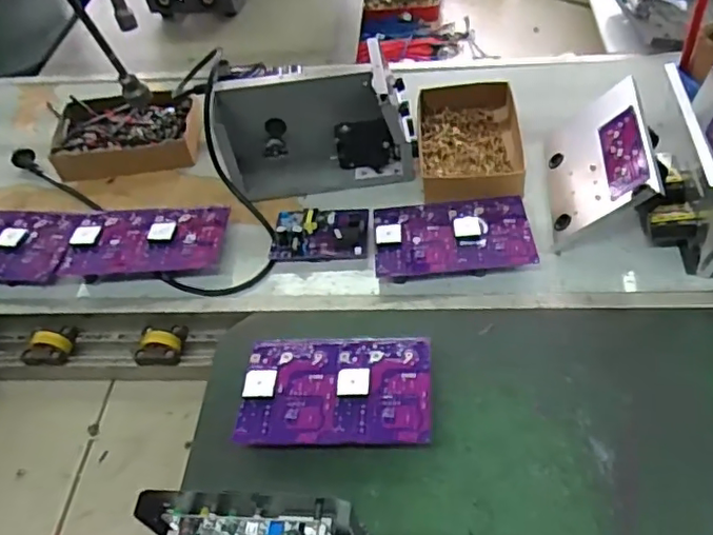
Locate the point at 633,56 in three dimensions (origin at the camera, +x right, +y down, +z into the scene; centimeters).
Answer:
(47.1, -36.0, 104.0)

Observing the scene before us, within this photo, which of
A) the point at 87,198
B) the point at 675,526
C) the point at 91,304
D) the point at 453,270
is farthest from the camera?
the point at 87,198

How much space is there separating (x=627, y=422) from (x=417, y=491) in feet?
0.737

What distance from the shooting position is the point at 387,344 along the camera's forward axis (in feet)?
2.275

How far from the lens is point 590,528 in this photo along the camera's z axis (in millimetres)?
575

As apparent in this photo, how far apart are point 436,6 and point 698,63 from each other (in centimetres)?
67.1

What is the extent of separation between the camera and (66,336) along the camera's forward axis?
83.4 cm

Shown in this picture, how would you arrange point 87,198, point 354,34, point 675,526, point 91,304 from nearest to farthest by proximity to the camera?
1. point 675,526
2. point 91,304
3. point 87,198
4. point 354,34

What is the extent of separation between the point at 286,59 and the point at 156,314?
51.1 cm

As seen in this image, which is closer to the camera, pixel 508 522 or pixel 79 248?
pixel 508 522

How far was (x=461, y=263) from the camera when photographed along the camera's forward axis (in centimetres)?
76.7

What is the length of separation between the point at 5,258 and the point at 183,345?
26.8 centimetres

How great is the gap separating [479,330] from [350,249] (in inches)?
8.13

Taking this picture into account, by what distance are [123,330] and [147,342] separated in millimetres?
69

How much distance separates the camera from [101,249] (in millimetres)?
839

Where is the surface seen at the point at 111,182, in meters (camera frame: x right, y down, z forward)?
(-0.365, -0.127, 0.965)

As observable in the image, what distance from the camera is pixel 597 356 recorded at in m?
0.670

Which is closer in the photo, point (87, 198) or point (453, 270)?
point (453, 270)

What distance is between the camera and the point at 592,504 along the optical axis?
58.7 cm

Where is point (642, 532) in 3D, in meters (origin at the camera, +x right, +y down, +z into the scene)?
(0.266, 0.246, 0.567)

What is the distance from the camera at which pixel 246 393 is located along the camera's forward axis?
2.178 feet

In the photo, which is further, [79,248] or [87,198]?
[87,198]

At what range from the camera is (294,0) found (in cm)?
129.6
